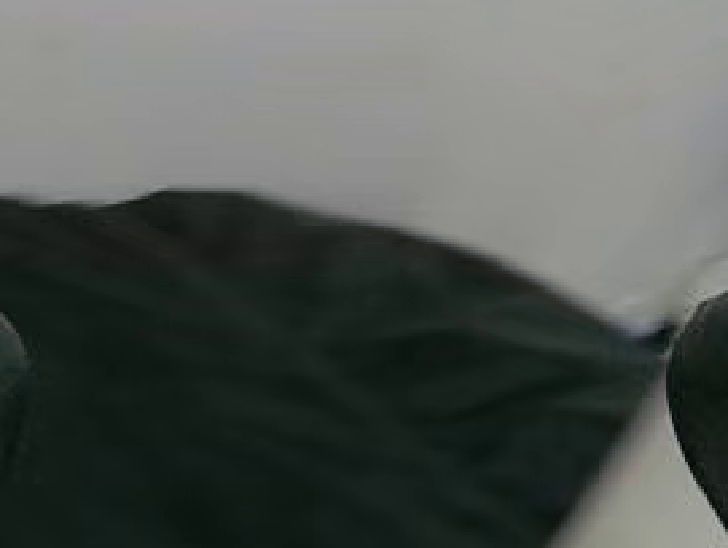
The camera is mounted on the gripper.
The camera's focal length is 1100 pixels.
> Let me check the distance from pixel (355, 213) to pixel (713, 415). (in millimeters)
770 mm
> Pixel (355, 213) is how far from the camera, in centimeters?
86.4 cm
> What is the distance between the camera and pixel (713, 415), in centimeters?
9.7 cm
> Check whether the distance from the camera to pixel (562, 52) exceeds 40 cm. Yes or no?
yes
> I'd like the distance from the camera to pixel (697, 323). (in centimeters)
10.3 cm
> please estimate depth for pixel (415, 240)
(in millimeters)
868 mm
